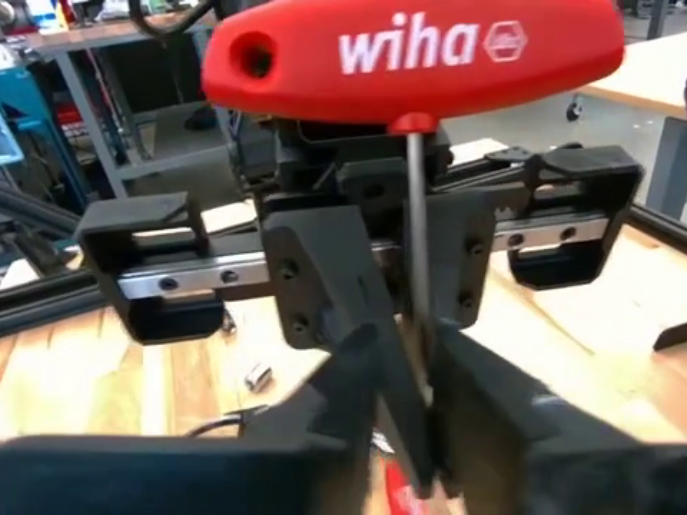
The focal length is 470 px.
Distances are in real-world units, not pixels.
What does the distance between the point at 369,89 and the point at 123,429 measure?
0.38 m

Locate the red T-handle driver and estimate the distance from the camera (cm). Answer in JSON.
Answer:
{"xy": [412, 57], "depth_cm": 8.7}

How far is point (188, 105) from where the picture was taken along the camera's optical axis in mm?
3305

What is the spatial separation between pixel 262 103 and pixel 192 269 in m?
0.08

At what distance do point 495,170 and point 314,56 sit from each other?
0.61 meters

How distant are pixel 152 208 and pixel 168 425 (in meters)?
0.28

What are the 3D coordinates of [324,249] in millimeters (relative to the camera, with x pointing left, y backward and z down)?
(5, -129, -2)

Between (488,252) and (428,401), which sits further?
(488,252)

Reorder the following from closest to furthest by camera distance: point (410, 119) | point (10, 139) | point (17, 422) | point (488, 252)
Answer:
point (410, 119), point (488, 252), point (17, 422), point (10, 139)

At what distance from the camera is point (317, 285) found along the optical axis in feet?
0.47

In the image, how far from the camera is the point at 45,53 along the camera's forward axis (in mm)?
1951

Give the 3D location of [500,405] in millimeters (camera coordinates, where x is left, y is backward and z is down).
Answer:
(-23, -66, 22)

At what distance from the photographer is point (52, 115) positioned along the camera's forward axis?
6.740 ft

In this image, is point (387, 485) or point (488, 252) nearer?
point (488, 252)

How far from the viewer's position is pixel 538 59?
0.288 ft

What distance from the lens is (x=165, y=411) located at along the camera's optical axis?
383 millimetres

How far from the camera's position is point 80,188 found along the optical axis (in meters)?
2.24

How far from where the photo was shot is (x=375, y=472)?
30.8 cm
